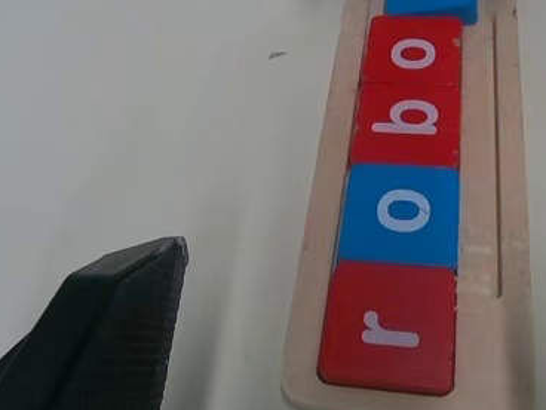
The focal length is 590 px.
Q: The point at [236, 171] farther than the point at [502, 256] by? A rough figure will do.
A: 4 cm
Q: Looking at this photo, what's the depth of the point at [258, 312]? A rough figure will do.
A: 16 cm
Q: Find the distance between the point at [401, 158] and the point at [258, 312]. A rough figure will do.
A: 6 cm
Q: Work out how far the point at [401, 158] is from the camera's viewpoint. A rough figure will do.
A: 16 cm
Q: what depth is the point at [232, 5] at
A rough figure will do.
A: 23 cm
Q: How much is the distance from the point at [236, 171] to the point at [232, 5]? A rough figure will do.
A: 8 cm
